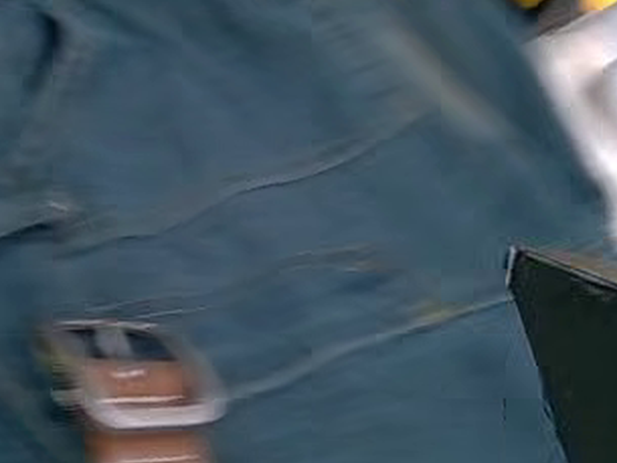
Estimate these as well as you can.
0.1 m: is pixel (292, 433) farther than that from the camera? Yep
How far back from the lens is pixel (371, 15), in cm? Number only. 44.1
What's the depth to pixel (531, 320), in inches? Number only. 4.2
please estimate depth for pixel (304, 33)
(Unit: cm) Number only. 40.1
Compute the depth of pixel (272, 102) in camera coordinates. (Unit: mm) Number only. 356
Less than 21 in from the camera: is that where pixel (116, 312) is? Yep
